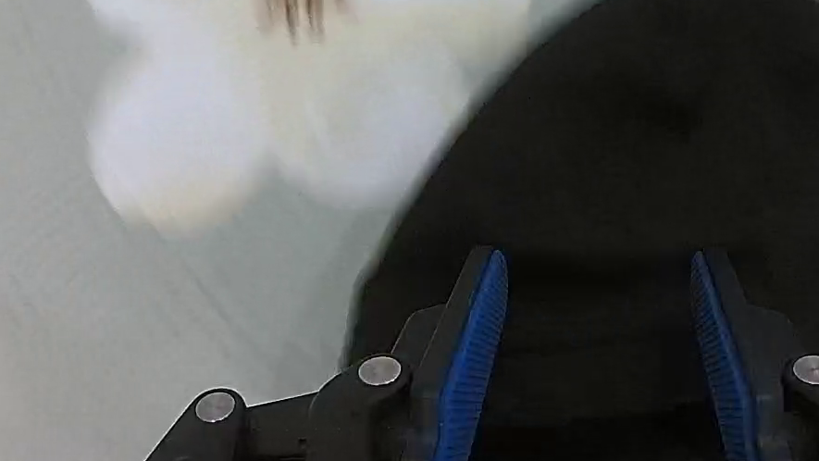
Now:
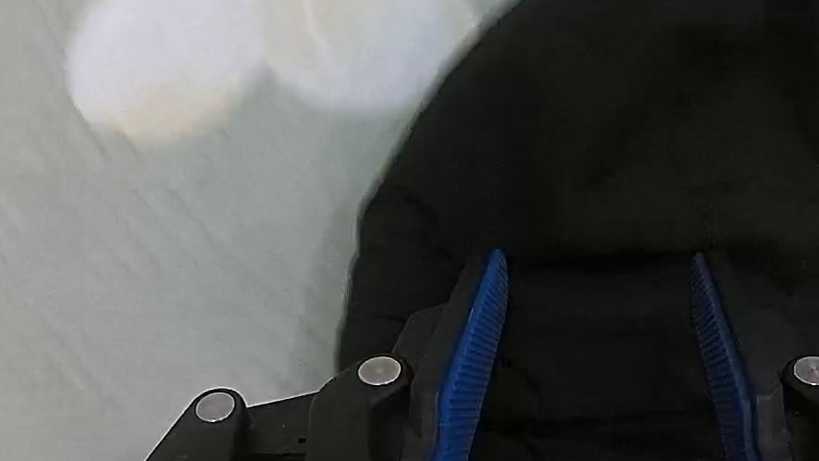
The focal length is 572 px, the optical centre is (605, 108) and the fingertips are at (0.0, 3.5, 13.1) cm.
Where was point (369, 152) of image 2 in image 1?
[369, 235]
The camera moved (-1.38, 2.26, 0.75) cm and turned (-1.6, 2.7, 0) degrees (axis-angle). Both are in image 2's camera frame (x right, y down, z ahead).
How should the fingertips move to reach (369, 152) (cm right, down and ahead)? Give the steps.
Match in image 1: (369, 235)
Lens distortion: too large to triangulate
Estimated depth ~ 15.4 cm
Right of the camera ~ -6.8 cm
Down from the camera ~ 1.3 cm
From the fingertips = (right, down, depth) - fingertips = (-6.8, 1.3, 15.4) - (0.0, 3.5, 13.1) = (-6.8, -2.2, 2.3) cm
Between the fingers? no
